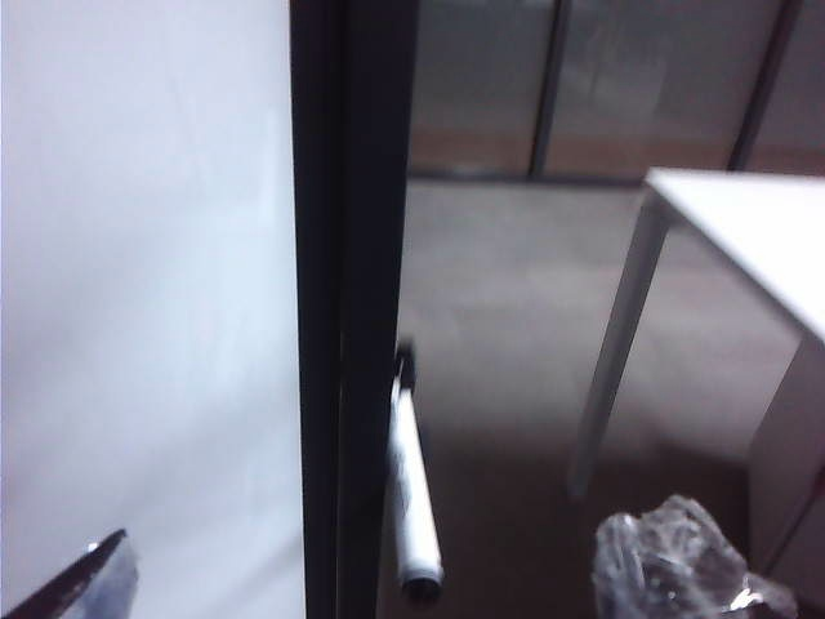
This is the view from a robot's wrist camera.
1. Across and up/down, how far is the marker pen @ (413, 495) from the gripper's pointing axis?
Right by 0.4 cm / down by 11.6 cm
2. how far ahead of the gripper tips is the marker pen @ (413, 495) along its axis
10.8 cm
